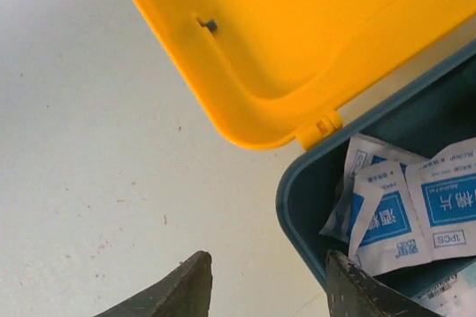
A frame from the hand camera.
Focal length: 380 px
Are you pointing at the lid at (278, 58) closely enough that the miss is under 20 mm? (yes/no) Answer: No
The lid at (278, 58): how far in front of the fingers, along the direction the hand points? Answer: Roughly 0.096 m
